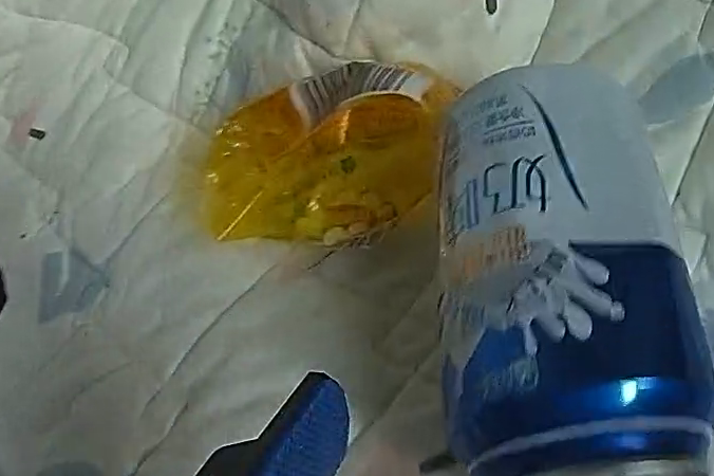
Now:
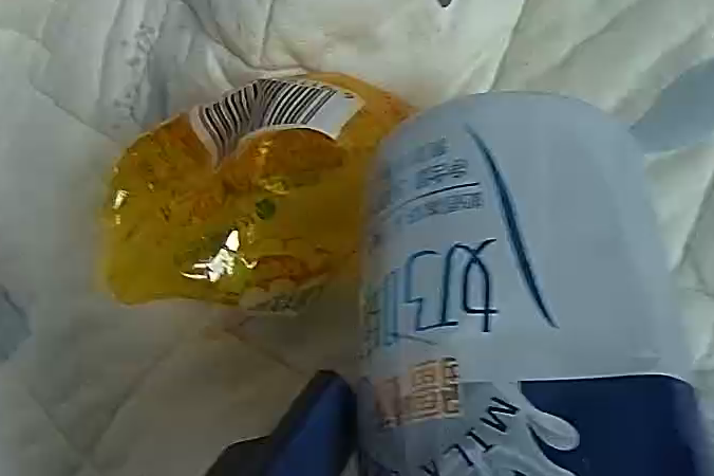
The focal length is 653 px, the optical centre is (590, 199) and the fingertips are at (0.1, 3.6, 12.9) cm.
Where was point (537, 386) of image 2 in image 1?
[579, 245]
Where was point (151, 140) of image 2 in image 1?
[251, 110]
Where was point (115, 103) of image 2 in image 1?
[194, 91]
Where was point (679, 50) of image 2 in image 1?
[670, 48]
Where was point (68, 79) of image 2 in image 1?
[146, 71]
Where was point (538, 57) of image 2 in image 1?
[561, 54]
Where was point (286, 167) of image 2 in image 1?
[367, 132]
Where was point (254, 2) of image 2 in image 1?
[345, 3]
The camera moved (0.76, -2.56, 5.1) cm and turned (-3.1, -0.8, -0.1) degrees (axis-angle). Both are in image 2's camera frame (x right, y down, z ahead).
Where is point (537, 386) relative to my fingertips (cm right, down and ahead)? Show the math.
Same point in image 1: (579, 245)
Lens distortion: small
Without the rotation = (579, 245) rotated by (3.1, 0.8, 0.1) degrees = (588, 210)
Shift in y = 210 - 386 = -176 px
Pixels from centre = 210 - 199 = 11 px
Depth = (focal length * move down - pixels from centre * move ahead) / shift = (653 * (-2.56) - 11 * 5.1) / (-176) = (-1671.68 - 56.1) / (-176) = -1727.78 / (-176) = 9.8 cm
Right of the camera = (x - centre x) * depth / focal length = (537 - 590) * 9.8 / 653 = -0.8 cm
Down from the camera = (y - centre y) * depth / focal length = (386 - 199) * 9.8 / 653 = 2.8 cm
From the fingertips = (right, down, depth) - fingertips = (-0.8, 2.8, 9.8) - (0.1, 3.6, 12.9) = (-0.9, -0.8, -3.1) cm
Would closing now pinch that exact spot? maybe
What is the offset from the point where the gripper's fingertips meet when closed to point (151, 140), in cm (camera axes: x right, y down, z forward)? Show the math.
Same point in image 1: (251, 110)
Lens distortion: too large to triangulate
Depth by eye ~ 14.9 cm
Right of the camera ~ -12.1 cm
Down from the camera ~ -1.6 cm
From the fingertips = (right, down, depth) - fingertips = (-12.1, -1.6, 14.9) - (0.1, 3.6, 12.9) = (-12.2, -5.2, 2.0) cm
Would closing now pinch that exact spot? no
